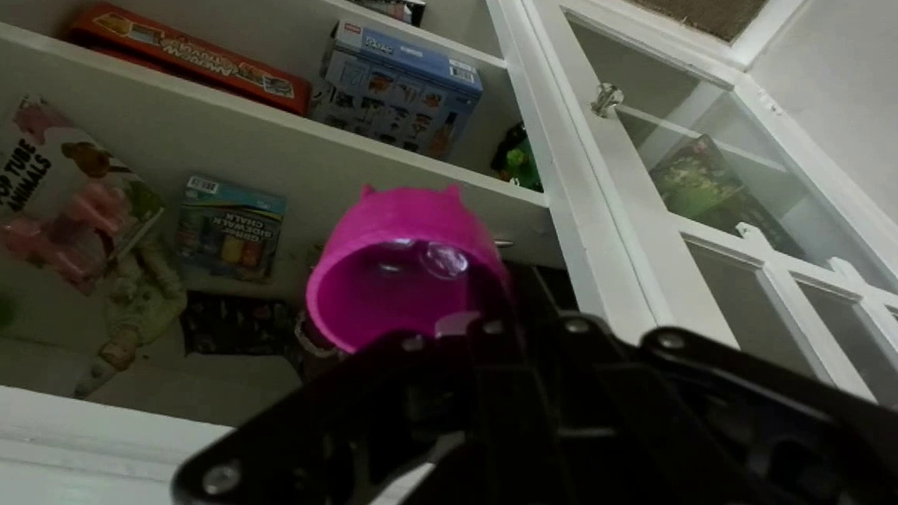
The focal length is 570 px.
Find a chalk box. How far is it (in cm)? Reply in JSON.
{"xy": [230, 227], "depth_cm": 53.1}
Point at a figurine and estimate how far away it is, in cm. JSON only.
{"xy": [136, 302], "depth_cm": 55.6}
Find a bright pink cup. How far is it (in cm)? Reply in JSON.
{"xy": [398, 287], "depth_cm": 19.4}
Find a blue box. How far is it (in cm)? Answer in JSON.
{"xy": [398, 91], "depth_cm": 72.6}
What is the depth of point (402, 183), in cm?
53.5
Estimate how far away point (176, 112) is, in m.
0.482
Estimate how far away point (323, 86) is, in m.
0.732
